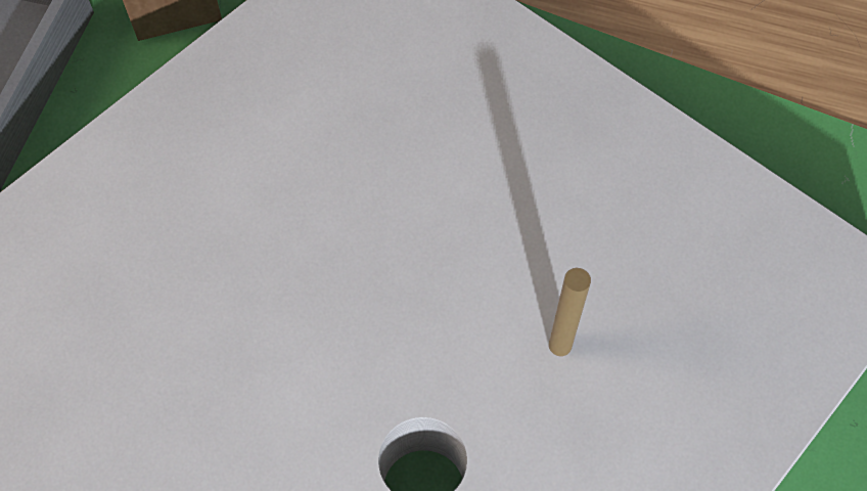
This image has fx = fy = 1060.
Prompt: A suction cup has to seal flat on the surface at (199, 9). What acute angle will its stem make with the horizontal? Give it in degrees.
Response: 0

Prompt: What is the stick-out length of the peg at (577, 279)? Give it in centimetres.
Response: 3.8

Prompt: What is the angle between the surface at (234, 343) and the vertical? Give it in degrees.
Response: 90

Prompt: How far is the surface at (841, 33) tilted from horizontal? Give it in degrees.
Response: 0

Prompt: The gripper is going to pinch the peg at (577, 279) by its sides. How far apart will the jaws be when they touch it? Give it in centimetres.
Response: 0.6

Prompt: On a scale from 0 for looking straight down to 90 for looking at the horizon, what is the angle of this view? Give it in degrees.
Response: 29

